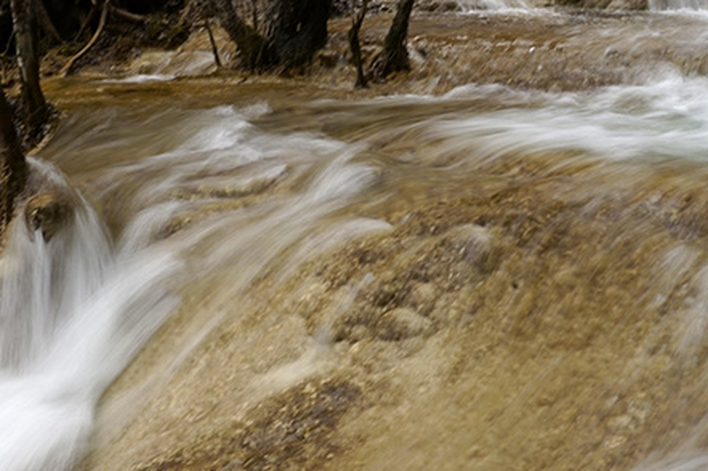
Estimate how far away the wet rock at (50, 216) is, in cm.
501.2
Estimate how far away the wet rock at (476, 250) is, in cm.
409.8
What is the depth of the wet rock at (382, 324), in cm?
392.8
